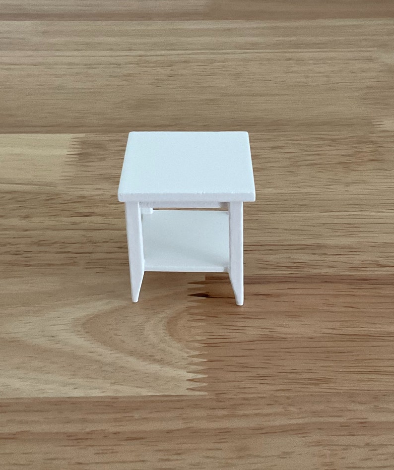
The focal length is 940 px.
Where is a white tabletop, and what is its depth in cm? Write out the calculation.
Location: (187, 167)
Endpoints: (122, 168), (251, 166)
Size in the image = √((251 − 122)² + (168 − 166)²) = 129 px
Real size ≈ 3.9 cm
Distance = focal length × real size / size in the image = 940 × 3.9 / 129 = 28.4 cm
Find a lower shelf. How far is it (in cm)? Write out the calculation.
Location: (186, 241)
Endpoints: (143, 239), (228, 243)
Size in the image = √((228 − 143)² + (243 − 239)²) = 85 px
Real size ≈ 2.7 cm
Distance = focal length × real size / size in the image = 940 × 2.7 / 85 = 29.9 cm
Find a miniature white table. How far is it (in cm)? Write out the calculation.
Location: (186, 188)
Endpoints: (186, 270), (187, 132)
Size in the image = √((187 − 186)² + (270 − 132)²) = 138 px
Real size ≈ 4.2 cm
Distance = focal length × real size / size in the image = 940 × 4.2 / 138 = 28.6 cm
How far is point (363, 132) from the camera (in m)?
0.396
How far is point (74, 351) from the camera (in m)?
0.283
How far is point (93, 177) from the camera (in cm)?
36.6
